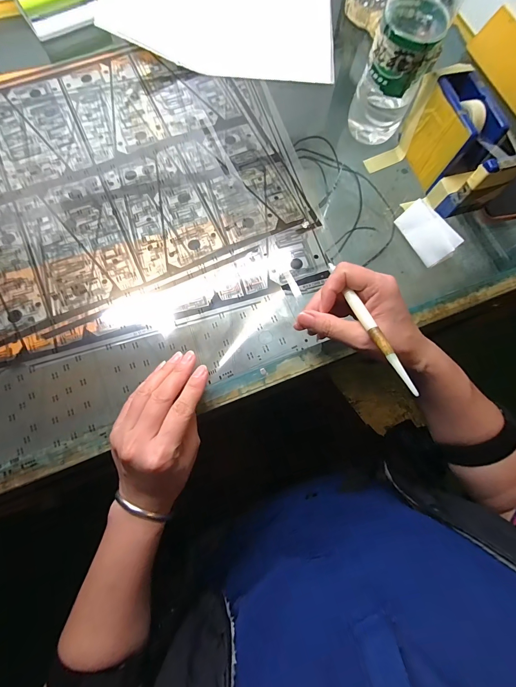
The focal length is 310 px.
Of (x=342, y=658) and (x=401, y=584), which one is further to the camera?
(x=401, y=584)

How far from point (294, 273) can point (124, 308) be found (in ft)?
0.598

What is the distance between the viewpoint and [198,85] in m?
0.402

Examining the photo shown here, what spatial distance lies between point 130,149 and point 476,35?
515 mm

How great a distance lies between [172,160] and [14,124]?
0.667 ft

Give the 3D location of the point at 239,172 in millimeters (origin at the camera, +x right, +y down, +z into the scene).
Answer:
(-22, -205, 364)

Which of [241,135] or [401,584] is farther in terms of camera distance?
[241,135]

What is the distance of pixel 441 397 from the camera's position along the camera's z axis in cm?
29.3

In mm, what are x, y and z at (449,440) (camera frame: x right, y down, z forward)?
(188, 94, 311)

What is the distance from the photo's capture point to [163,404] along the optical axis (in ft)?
0.851

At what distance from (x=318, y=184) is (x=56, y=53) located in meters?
0.443

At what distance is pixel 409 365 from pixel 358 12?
20.56 inches

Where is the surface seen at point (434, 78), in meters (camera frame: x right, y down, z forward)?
(0.182, -0.276, 0.315)

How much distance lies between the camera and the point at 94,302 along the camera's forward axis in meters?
0.319

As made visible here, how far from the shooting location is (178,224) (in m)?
0.345

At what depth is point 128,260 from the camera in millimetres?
333

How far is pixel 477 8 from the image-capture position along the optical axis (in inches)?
17.20

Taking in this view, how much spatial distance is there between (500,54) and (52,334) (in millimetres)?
674

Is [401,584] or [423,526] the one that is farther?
[423,526]

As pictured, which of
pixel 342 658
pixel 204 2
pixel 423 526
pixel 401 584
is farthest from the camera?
pixel 204 2

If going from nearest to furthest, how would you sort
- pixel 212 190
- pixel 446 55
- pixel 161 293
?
pixel 161 293
pixel 212 190
pixel 446 55

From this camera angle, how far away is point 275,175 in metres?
0.369

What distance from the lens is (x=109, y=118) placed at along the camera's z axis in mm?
381
